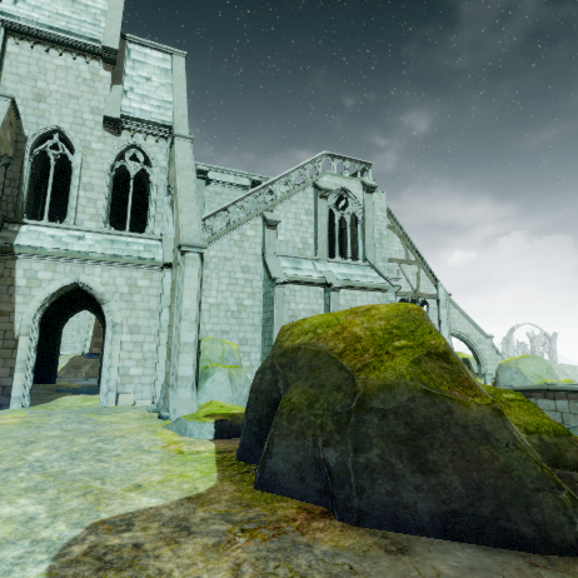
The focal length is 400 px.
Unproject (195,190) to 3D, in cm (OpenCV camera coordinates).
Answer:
(-372, -393, 1569)

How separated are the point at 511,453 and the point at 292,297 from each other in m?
15.1

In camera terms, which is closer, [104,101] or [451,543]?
[451,543]

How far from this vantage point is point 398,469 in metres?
5.56

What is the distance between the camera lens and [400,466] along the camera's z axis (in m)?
5.58

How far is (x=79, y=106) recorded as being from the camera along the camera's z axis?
681 inches

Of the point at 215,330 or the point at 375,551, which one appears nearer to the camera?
the point at 375,551

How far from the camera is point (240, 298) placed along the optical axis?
20132 millimetres

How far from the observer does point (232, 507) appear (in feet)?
19.3

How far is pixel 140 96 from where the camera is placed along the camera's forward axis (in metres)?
18.9

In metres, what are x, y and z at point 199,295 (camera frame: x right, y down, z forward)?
(-3.08, 0.22, 13.72)

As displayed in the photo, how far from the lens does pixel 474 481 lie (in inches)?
210

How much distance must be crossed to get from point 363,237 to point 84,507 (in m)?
20.4

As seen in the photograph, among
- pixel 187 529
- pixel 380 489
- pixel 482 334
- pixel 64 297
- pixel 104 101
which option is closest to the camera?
pixel 187 529

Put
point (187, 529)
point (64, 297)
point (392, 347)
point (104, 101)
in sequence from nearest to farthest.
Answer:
point (187, 529)
point (392, 347)
point (104, 101)
point (64, 297)

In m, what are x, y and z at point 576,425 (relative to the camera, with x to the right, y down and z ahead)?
(12.29, 5.83, 17.72)

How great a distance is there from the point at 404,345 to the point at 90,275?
13390mm

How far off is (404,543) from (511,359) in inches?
962

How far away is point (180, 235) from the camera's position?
13762 mm

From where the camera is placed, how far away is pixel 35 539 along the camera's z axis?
15.7 feet

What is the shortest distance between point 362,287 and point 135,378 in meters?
12.3

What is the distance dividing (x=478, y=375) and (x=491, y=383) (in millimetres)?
985

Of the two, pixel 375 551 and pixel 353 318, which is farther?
pixel 353 318
